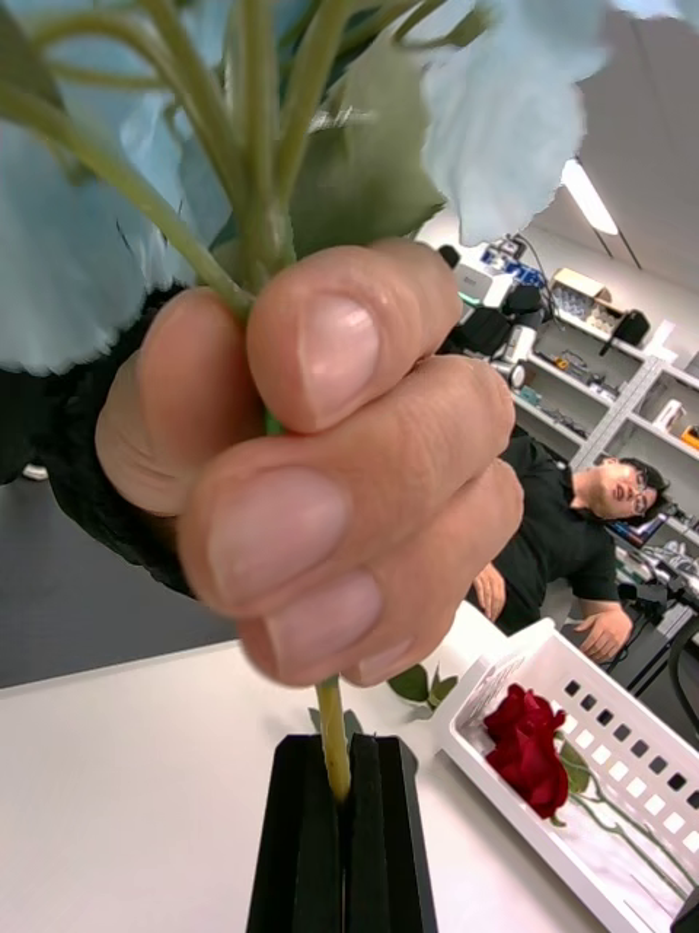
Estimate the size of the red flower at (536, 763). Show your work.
True span ≈ 7.9 cm
Edge pixels: (509, 734), (567, 795)
Apparent span = √((567 − 509)² + (795 − 734)²) = 84 px
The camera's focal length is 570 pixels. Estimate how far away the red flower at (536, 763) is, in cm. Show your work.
Distance from the camera = focal length × true span ÷ apparent span = 570 × 7.9 ÷ 84 = 53.6 cm
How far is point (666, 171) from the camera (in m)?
3.948
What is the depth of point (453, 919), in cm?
43.7
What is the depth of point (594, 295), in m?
5.298
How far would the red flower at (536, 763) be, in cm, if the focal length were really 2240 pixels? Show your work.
Distance from the camera = focal length × true span ÷ apparent span = 2240 × 7.9 ÷ 84 = 210.7 cm
